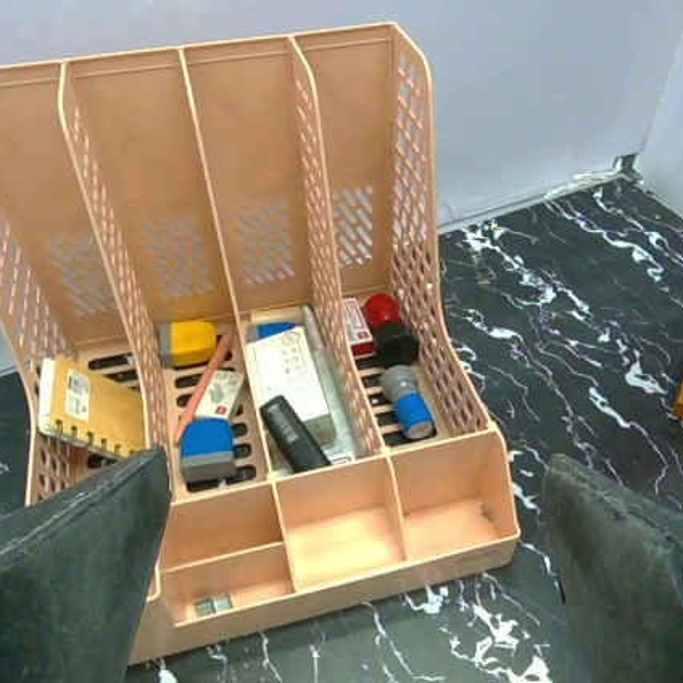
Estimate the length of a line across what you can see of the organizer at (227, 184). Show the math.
Actual span ~ 41.1 cm
Opposite edges: (165, 49), (282, 621)
Apparent span = sqrt((282 - 165)**2 + (621 - 49)**2) = 584 px
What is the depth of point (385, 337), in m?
0.580
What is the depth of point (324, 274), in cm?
54.0
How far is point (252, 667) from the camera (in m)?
0.427
